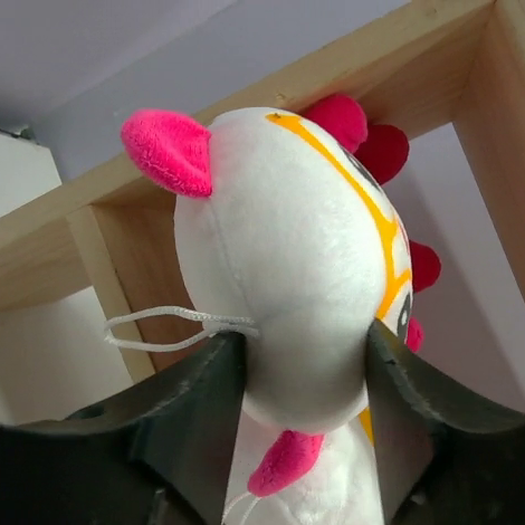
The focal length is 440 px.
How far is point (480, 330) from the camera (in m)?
0.447
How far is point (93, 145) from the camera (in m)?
0.505
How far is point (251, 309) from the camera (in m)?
0.128
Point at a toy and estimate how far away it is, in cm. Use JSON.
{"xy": [289, 282], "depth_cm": 12.6}
